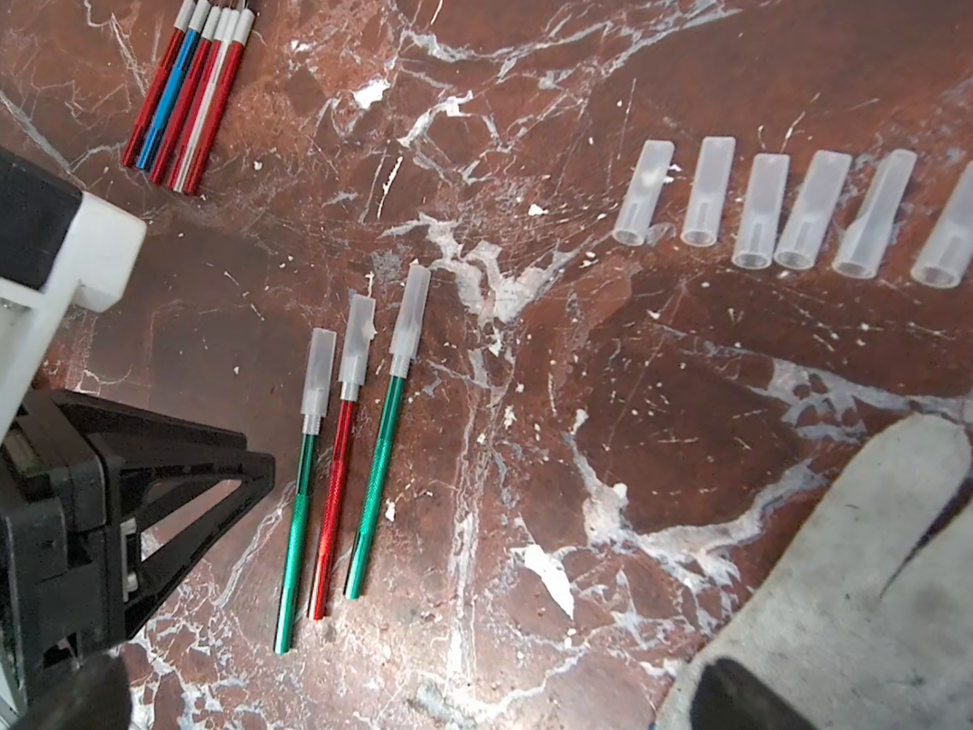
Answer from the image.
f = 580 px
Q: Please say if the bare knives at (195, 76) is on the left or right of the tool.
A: left
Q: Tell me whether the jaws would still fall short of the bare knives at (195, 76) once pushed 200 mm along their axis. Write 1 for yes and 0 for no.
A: 1
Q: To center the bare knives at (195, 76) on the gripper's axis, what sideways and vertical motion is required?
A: left by 139 mm and up by 70 mm
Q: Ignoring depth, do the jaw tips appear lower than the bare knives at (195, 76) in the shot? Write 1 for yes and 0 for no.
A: 1
